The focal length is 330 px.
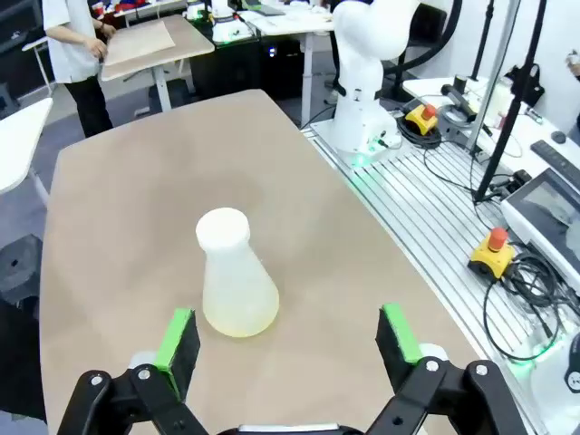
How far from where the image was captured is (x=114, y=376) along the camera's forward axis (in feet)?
1.193

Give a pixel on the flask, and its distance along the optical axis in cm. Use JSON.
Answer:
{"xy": [236, 286], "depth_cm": 34.4}

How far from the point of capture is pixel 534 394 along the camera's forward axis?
42.2 centimetres

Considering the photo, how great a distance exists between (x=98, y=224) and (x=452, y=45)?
3096 millimetres

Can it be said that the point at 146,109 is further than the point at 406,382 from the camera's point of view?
Yes

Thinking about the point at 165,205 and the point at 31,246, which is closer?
the point at 165,205

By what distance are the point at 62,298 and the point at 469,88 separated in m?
1.519

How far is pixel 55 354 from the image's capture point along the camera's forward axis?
1.224ft

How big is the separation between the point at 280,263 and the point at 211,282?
16.1cm

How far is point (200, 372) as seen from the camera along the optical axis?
37.7 cm

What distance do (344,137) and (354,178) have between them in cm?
12.0

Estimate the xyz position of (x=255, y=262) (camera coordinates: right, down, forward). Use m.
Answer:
(-0.036, 0.042, 0.354)

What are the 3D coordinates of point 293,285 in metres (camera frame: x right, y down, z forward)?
(0.007, 0.089, 0.463)

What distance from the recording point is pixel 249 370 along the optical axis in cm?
38.1

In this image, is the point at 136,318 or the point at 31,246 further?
the point at 31,246

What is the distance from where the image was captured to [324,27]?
1.701 m

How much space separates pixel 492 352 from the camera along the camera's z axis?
1.652 feet

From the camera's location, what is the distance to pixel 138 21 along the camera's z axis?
2999mm
